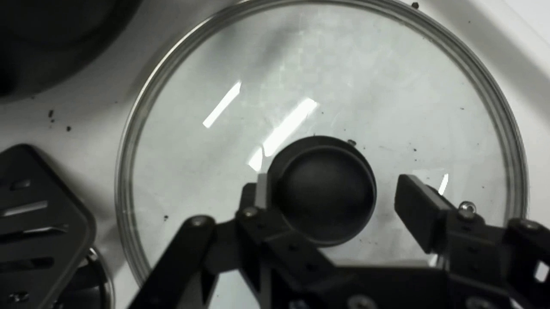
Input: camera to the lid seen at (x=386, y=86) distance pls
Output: The camera is 20.5 cm from the lid seen at (x=386, y=86).
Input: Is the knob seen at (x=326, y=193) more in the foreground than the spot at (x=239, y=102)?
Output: Yes.
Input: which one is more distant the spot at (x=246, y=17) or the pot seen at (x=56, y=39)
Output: Probably the spot at (x=246, y=17).
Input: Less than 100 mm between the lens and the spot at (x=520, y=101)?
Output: No.
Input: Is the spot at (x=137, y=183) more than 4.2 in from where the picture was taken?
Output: Yes.
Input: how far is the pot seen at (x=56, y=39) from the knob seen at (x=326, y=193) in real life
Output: ~16.5 cm
